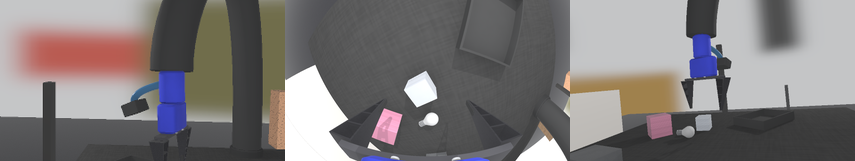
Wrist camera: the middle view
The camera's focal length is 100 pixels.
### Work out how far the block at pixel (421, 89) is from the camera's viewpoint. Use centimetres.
Around 13.9 centimetres.

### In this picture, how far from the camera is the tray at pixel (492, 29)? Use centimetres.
Around 13.0 centimetres.

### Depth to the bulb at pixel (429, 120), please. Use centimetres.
Around 17.7 centimetres.

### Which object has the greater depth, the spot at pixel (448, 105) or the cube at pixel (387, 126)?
The spot at pixel (448, 105).

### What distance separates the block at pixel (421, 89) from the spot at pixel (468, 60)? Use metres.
Around 0.088 metres.

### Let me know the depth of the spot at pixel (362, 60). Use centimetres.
Around 15.8 centimetres.

